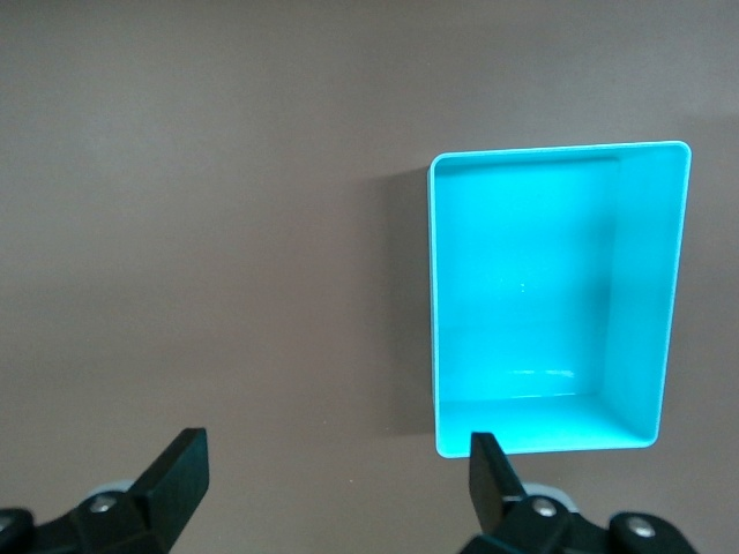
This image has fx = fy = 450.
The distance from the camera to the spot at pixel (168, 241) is five hundred twenty-nine millimetres.
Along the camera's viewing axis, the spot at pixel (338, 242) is five hundred thirty millimetres out.
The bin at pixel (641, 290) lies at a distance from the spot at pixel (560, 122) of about two hundred five millimetres.
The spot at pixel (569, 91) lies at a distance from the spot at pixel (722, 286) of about three hundred seven millimetres.
